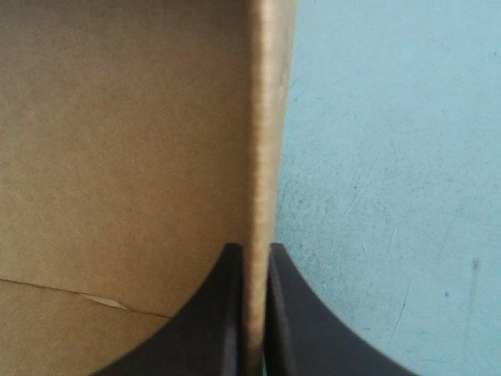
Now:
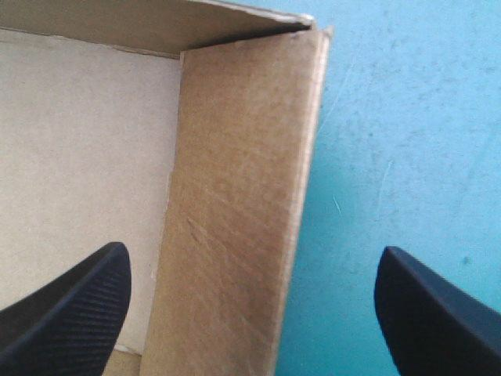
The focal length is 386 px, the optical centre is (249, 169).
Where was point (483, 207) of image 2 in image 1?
[455, 261]
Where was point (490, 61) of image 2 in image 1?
[453, 176]
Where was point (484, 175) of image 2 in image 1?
[454, 240]
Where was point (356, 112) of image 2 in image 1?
[378, 193]
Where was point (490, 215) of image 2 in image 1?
[460, 267]
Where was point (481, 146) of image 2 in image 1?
[451, 223]
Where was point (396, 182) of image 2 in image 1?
[402, 238]
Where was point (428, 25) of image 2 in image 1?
[419, 152]
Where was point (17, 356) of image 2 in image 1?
on the gripper
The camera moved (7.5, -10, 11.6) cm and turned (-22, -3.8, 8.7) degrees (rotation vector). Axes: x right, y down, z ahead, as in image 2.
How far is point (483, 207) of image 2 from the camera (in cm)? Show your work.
In image 1: (455, 261)
Lens distortion: small
Without the rotation = (455, 261) rotated by (22, 3.8, -8.7) degrees = (490, 76)
Shift in y = 76 − 207 = -131 px
Pixels from centre = 76 − 169 = -93 px
Depth = (focal length × move down − pixels from centre × move ahead) / shift = (386 × (-10) − (-93) × 11.6) / (-131) = (-3860 − (-1078.8)) / (-131) = -2781.2 / (-131) = 21.2 cm
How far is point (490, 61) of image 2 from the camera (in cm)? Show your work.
In image 1: (453, 176)
Lens distortion: small
Without the rotation = (453, 176) rotated by (22, 3.8, -8.7) degrees = (494, -20)
Shift in y = -20 − 61 = -81 px
Pixels from centre = -20 − 169 = -189 px
Depth = (focal length × move down − pixels from centre × move ahead) / shift = (386 × (-10) − (-189) × 11.6) / (-81) = (-3860 − (-2192.4)) / (-81) = -1667.6 / (-81) = 20.6 cm
